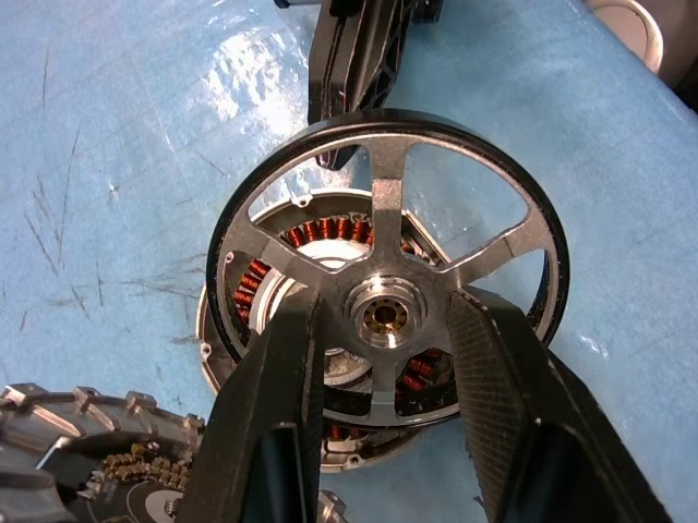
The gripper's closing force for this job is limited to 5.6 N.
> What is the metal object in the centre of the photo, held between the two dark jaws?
A spoked wheel-like rotor
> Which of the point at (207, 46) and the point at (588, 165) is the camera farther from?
point at (207, 46)
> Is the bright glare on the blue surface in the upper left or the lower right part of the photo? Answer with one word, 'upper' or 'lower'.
Upper
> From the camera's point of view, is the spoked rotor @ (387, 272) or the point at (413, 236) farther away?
point at (413, 236)
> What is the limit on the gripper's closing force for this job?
The gripper's closing force is limited to 5.6 N.
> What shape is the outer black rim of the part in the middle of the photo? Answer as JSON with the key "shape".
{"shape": "circle"}
